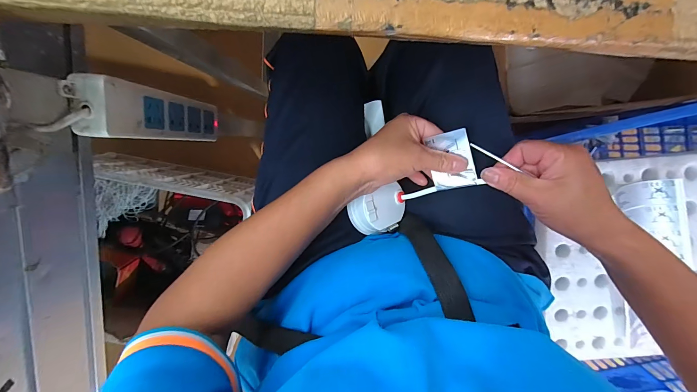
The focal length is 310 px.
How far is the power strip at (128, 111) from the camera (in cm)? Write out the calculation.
Opposite edges: (63, 96), (216, 107)
Physical size ~ 19.2 cm
Apparent size = sqrt((216 - 63)**2 + (107 - 96)**2) = 153 px
Depth = focal length * physical size / apparent size = 310 * 19.2 / 153 = 38.9 cm
